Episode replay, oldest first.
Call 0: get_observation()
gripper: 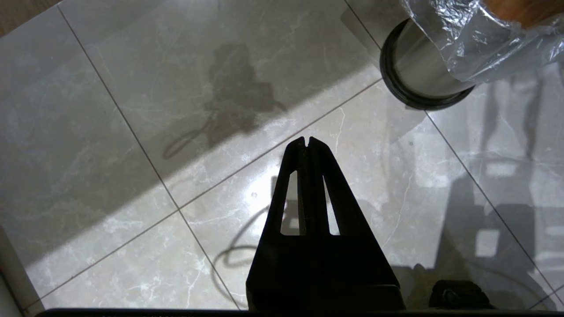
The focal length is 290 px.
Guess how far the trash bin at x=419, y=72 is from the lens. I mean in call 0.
The range from the camera to the trash bin at x=419, y=72 is 59.0 cm.
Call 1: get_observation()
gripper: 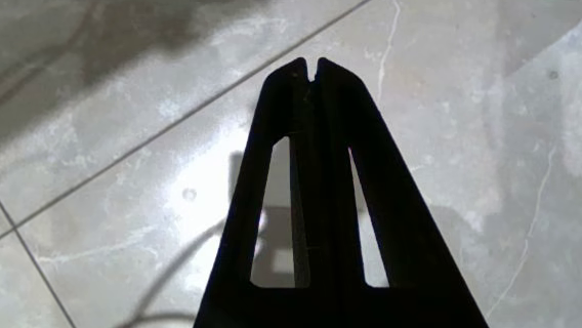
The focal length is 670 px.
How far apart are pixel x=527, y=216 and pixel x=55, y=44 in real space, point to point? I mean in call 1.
The vector from pixel x=527, y=216 to pixel x=55, y=44 has a length of 50.7 cm.
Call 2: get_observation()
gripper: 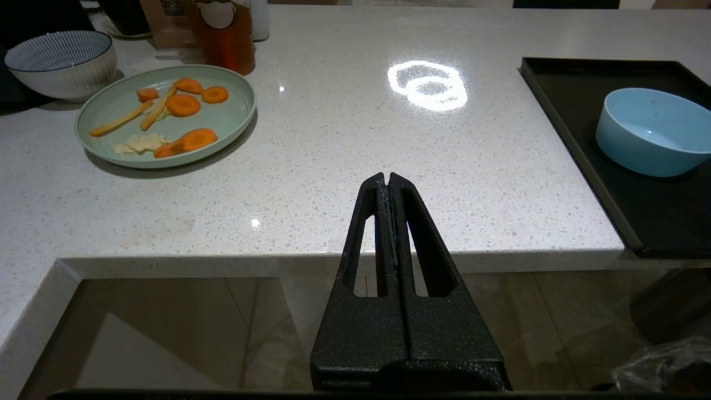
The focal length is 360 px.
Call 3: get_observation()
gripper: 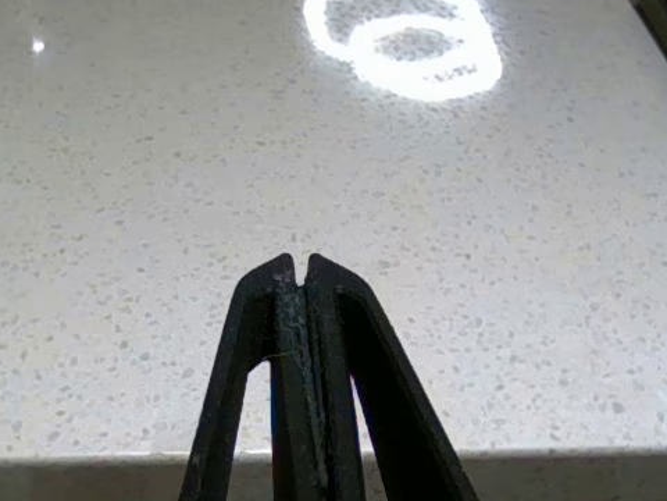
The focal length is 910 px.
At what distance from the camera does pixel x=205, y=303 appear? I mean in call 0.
The camera sees pixel x=205, y=303 at a depth of 65.0 cm.
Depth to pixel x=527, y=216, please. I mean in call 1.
Relative to the camera, pixel x=527, y=216 sits at a depth of 67.8 cm.
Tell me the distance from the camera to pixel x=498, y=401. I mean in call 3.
The estimated depth of pixel x=498, y=401 from the camera is 35.2 cm.
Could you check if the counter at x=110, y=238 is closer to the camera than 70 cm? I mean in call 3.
Yep
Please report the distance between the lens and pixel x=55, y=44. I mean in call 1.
Pixel x=55, y=44 appears at a camera distance of 67.0 cm.
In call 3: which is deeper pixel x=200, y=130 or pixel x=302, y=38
Comparing how far pixel x=200, y=130 and pixel x=302, y=38 are from the camera, the farther is pixel x=302, y=38.
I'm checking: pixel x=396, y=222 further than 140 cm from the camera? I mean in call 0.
Nope
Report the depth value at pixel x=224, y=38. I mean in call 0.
Along the camera's viewing axis, pixel x=224, y=38 is 71.1 cm out.
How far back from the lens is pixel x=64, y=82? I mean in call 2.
Pixel x=64, y=82 appears at a camera distance of 42.9 cm.
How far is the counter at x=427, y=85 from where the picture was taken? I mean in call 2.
The scene depth at the counter at x=427, y=85 is 52.6 cm.
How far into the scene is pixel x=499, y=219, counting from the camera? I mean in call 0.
Along the camera's viewing axis, pixel x=499, y=219 is 64.8 cm out.
